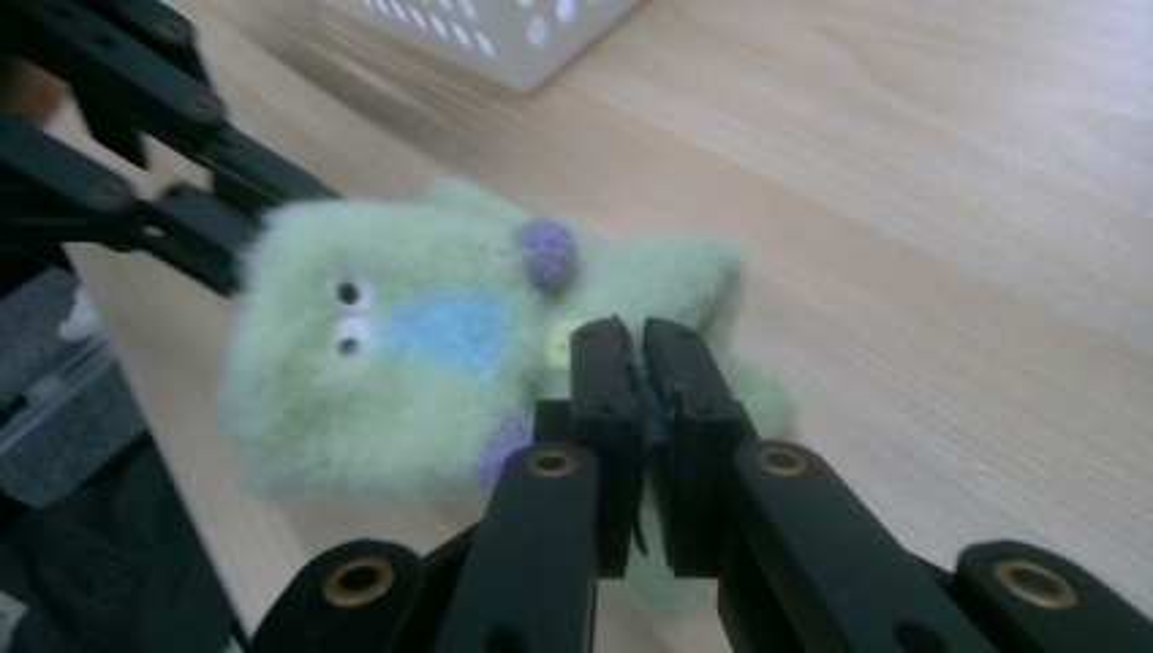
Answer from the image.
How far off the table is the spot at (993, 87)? Around 0.0cm.
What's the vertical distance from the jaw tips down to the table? Around 4.2cm.
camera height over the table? Around 14.0cm.
